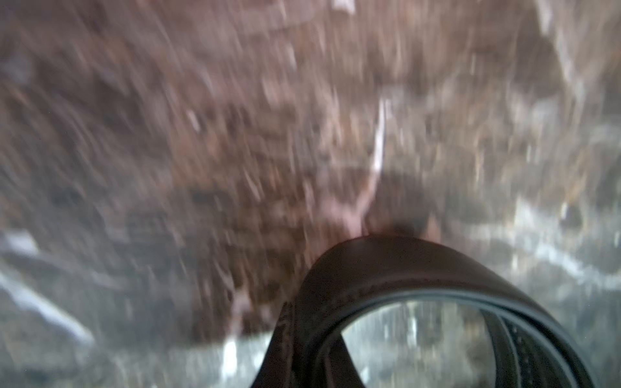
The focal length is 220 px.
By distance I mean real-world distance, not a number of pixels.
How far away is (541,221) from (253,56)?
0.487 feet

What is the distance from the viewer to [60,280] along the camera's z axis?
7.8 centimetres

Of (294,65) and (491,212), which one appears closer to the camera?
(294,65)

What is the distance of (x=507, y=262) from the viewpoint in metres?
0.108

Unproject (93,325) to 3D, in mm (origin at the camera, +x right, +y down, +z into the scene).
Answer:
(-80, 49, 83)

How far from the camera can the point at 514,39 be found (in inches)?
3.45

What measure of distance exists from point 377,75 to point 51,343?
0.155m

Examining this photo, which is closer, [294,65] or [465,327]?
[294,65]

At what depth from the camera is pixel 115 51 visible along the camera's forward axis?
69mm

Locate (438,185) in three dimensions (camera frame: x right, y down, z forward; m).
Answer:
(0.057, -0.001, 0.094)

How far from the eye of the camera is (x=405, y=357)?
108 mm

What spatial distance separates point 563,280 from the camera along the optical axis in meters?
0.115

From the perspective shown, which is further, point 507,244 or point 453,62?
point 507,244

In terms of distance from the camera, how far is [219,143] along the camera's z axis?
0.078 metres

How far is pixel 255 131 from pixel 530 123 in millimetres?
118

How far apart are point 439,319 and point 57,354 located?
0.162 meters

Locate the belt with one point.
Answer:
(403, 268)

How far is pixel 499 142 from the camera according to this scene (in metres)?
0.095
